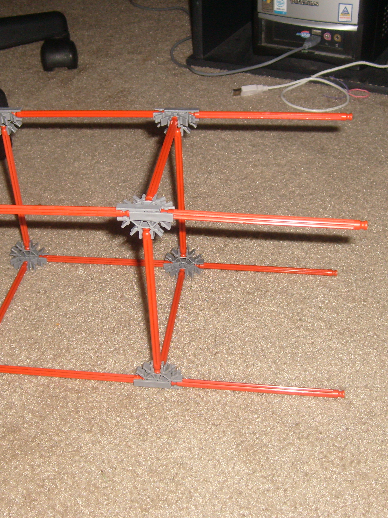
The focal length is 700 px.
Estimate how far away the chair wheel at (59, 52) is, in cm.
108.2
